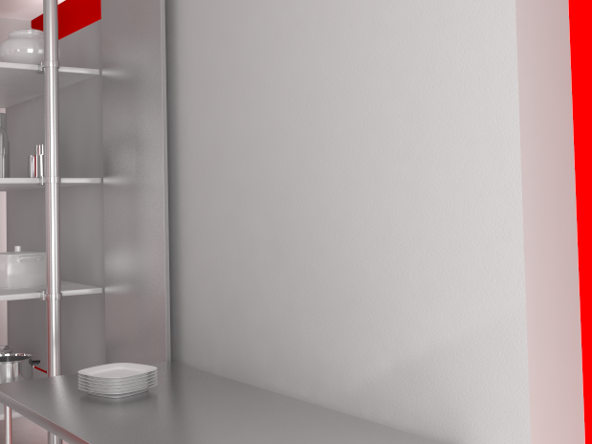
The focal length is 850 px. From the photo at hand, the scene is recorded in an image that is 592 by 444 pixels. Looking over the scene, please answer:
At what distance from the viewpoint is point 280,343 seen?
2.84 meters

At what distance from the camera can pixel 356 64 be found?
248cm

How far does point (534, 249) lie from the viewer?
2038mm

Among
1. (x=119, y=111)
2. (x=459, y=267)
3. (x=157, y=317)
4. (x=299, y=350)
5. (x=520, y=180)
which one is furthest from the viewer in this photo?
(x=119, y=111)

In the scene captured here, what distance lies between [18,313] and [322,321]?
9.85ft

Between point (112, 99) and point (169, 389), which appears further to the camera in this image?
point (112, 99)

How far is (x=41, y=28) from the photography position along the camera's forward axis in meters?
5.55

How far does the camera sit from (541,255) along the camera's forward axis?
80.9 inches

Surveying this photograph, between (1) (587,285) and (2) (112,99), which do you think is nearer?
(1) (587,285)

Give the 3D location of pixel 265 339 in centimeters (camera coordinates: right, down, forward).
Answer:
(-11, 40, 291)

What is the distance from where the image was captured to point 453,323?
2.21m

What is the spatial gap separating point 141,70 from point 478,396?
203 cm

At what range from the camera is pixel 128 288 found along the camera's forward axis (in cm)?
364

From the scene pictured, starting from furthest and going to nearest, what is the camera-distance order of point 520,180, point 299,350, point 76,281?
1. point 76,281
2. point 299,350
3. point 520,180

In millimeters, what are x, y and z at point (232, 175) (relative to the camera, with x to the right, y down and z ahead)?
(-228, -168, 3055)

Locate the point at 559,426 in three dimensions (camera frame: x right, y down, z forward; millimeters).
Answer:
(628, 485, 2086)

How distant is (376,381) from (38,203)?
290 cm

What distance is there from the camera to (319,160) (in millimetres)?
2637

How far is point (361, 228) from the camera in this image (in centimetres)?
248

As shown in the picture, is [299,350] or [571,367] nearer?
[571,367]

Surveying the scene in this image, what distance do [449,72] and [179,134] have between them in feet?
4.84

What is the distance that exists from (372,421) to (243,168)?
100 cm

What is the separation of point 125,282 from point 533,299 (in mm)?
2076
